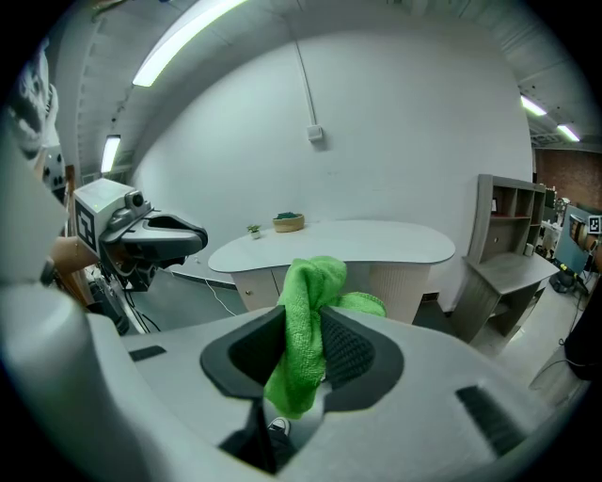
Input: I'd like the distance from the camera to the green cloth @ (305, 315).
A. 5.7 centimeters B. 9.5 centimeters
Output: B. 9.5 centimeters
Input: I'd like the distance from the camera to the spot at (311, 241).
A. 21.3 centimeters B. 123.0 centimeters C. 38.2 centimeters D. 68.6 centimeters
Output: D. 68.6 centimeters
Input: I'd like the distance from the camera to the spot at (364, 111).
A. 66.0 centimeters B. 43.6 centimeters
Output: A. 66.0 centimeters
